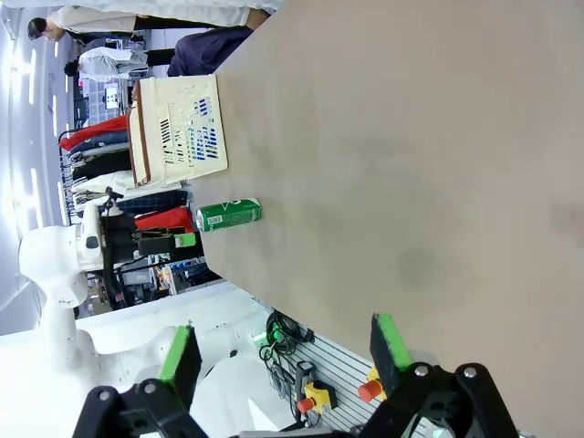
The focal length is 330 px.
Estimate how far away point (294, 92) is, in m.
0.506
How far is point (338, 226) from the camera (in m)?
0.487
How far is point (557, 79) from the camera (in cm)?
18.5
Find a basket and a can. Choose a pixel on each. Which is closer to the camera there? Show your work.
Basket: pixel (178, 137), depth ≈ 73.2 cm
Can: pixel (229, 214), depth ≈ 64.6 cm
Comparison: 64.6 < 73.2
Answer: can
